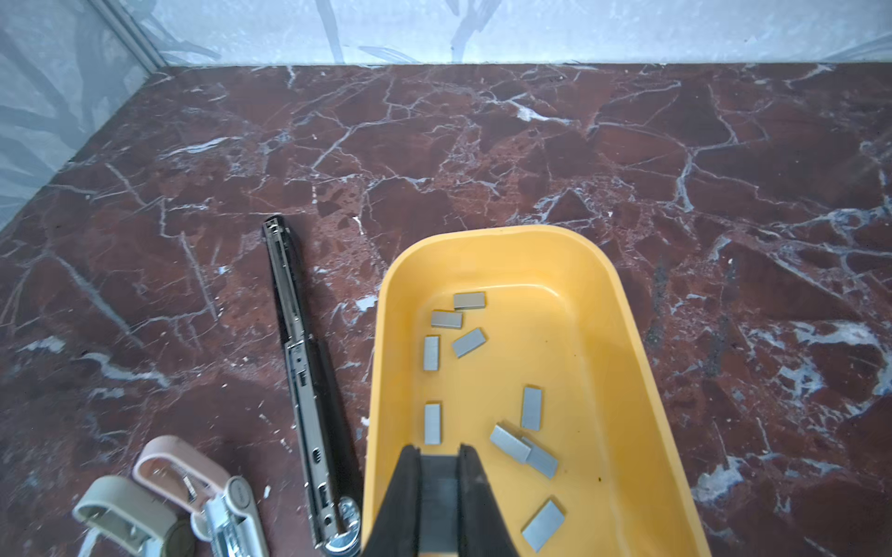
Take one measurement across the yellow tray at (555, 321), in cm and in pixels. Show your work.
Real size ≈ 16.5 cm
Opposite edges: (372, 387), (657, 392)
Apparent size = √((657 − 372)² + (392 − 387)²) = 285 px
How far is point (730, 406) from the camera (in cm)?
22.4
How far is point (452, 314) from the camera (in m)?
0.274
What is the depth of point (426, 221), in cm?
33.7
